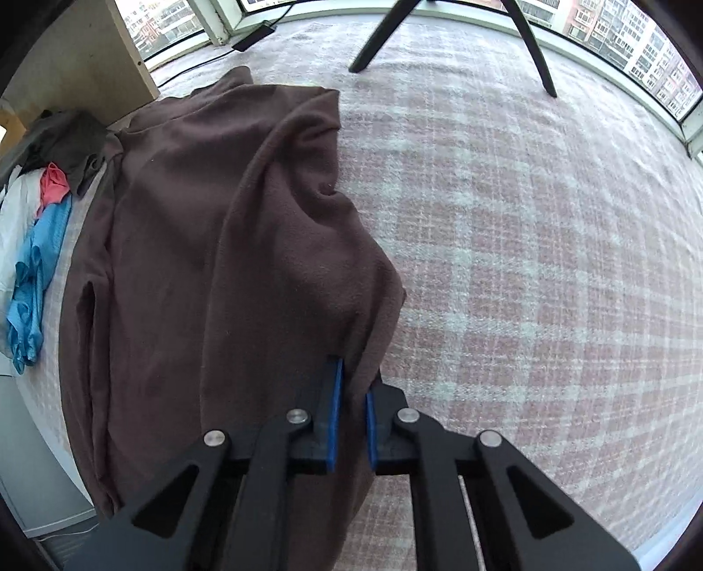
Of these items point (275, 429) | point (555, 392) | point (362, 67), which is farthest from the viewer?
point (362, 67)

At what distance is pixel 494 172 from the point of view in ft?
0.467

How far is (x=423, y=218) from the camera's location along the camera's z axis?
14.5 centimetres

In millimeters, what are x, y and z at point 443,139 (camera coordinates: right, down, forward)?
(61, -102, 153)

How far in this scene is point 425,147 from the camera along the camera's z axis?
6.05 inches

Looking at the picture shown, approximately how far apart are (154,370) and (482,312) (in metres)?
0.196

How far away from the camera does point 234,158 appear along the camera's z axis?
0.506ft

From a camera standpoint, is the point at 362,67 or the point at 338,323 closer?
the point at 338,323

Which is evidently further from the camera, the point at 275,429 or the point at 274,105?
the point at 274,105

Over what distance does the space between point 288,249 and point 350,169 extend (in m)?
0.072

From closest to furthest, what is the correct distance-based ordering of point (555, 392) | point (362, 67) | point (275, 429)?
point (275, 429)
point (555, 392)
point (362, 67)

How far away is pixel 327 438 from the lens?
71 millimetres

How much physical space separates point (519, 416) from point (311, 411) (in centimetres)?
11.4

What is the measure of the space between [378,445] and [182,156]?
0.224 metres

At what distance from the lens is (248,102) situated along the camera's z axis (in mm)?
164

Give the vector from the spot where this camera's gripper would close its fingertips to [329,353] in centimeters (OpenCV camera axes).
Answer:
(-1.1, -0.9, -1.3)

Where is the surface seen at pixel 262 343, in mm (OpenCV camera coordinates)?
(-43, 25, 122)

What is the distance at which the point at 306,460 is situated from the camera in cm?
6.3

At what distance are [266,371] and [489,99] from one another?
24.8 cm

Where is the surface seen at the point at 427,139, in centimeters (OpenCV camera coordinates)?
(5.0, -10.2, 15.5)

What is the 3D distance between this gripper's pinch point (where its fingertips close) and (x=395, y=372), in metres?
0.021

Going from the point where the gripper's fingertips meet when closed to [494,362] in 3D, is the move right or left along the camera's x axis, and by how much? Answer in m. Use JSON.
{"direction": "right", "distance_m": 0.073}

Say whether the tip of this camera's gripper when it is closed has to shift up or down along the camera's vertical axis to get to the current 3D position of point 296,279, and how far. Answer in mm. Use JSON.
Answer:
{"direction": "up", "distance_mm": 42}

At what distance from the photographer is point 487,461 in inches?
2.23

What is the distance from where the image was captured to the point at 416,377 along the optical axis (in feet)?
0.420

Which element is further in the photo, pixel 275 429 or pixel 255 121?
pixel 255 121

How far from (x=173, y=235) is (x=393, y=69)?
222 millimetres
